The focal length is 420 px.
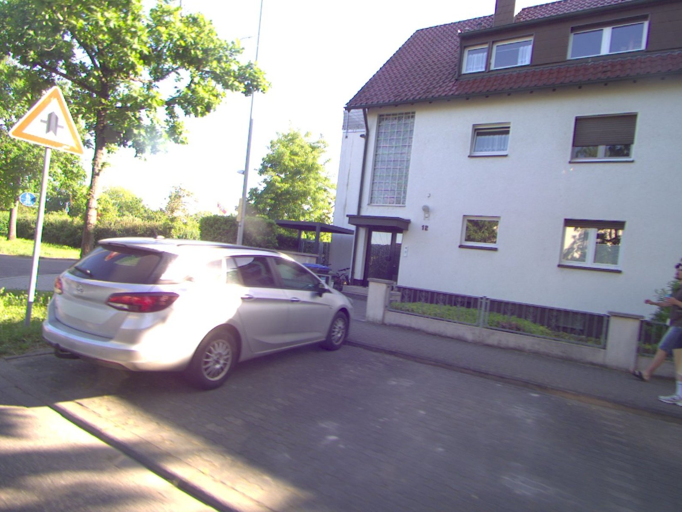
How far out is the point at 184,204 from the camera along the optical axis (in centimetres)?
2536

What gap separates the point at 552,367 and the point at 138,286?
6.17m

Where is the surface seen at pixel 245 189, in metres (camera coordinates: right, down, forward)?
(-2.53, -1.68, 11.16)

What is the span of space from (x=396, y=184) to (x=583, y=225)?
647 cm

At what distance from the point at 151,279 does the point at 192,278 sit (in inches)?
16.1

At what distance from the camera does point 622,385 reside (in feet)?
19.8

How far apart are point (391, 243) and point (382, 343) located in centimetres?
781

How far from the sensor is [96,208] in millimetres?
7419

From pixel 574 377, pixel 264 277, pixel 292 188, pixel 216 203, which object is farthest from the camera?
pixel 216 203

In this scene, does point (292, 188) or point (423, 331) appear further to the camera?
point (292, 188)

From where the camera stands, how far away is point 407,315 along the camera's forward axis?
35.6 feet

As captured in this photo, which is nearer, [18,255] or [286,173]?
[18,255]

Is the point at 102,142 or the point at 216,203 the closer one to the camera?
the point at 102,142

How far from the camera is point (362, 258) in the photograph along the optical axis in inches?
595

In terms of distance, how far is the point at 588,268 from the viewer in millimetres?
11678

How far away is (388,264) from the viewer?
48.5 feet

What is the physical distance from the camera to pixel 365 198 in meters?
15.2

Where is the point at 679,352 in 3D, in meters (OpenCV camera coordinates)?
(4.31, 1.18, 5.35)

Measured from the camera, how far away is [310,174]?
33736mm

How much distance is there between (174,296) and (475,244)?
1096cm

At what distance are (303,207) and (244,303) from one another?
98.6 ft

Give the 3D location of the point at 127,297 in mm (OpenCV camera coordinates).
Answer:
(-1929, 361, 3778)

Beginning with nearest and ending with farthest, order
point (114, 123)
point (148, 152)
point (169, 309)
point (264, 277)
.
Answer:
point (169, 309)
point (264, 277)
point (114, 123)
point (148, 152)
